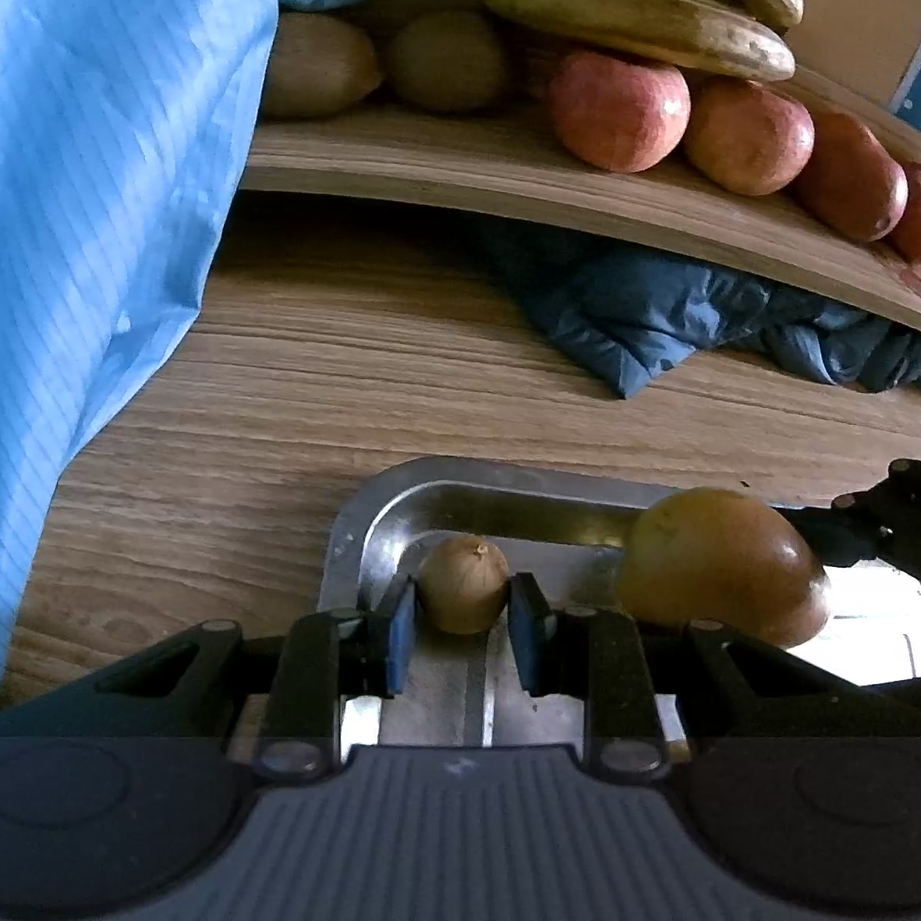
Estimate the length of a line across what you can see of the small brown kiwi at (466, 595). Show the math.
Actual span ≈ 2.9 cm
Opposite edges: (448, 536), (478, 634)
Span in the image = √((478 − 448)² + (634 − 536)²) = 102 px
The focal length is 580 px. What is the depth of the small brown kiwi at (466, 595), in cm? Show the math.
Distance = focal length × actual span ÷ span in the image = 580 × 2.9 ÷ 102 = 16.5 cm
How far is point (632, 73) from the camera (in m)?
0.181
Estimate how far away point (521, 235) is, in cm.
24.2
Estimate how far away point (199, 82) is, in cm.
13.5
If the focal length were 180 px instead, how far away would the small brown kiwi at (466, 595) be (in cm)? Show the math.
Distance = focal length × actual span ÷ span in the image = 180 × 2.9 ÷ 102 = 5.1 cm
